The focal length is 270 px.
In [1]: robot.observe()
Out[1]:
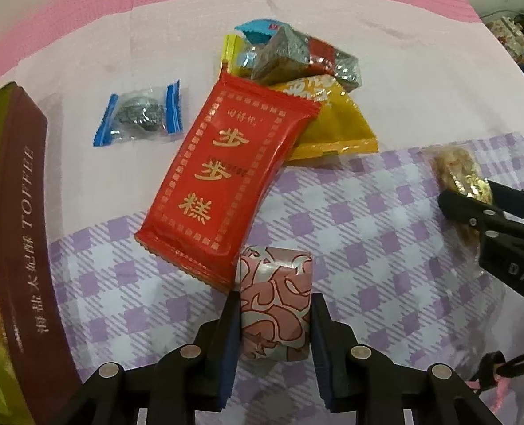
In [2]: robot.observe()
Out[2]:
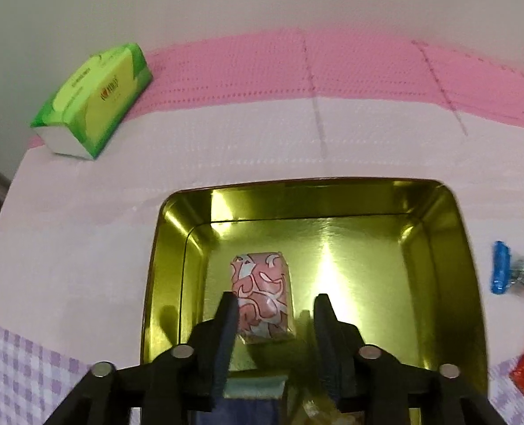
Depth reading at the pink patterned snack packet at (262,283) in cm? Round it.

15

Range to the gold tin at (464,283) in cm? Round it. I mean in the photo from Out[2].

12

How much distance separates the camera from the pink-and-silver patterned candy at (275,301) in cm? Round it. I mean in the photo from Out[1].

11

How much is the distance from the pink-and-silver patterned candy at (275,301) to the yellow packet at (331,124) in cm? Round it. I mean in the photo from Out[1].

10

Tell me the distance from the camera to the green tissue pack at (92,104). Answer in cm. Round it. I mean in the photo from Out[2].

22

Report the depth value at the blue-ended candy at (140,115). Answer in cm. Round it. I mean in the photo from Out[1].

15

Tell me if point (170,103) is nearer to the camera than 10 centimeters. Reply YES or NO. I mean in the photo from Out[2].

NO

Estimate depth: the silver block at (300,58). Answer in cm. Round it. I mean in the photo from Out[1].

14

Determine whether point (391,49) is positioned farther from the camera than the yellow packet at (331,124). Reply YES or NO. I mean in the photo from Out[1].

YES

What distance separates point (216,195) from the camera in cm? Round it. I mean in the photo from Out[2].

16

